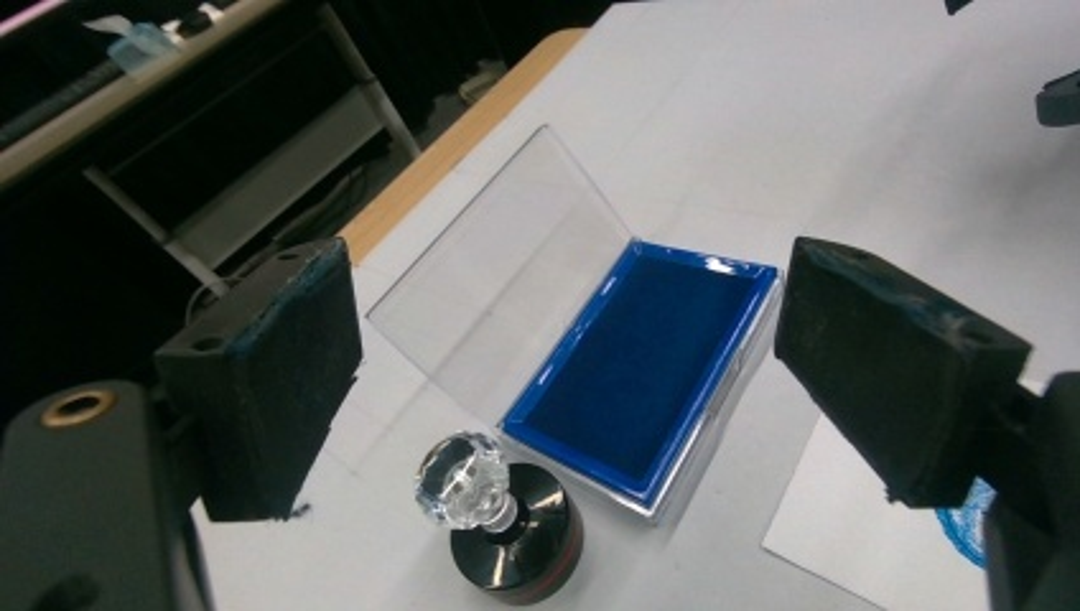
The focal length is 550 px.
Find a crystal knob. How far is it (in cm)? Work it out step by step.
Location: (467, 500)
Edges: (466, 434), (466, 528)
Apparent size = 528 - 434 = 94 px
Real size ≈ 3.2 cm
Depth = focal length × real size / apparent size = 550 × 3.2 / 94 = 18.7 cm
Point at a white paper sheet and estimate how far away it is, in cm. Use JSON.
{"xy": [867, 543], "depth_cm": 19.3}
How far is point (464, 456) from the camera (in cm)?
19.1
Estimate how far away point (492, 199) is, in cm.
26.9
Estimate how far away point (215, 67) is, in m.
1.04
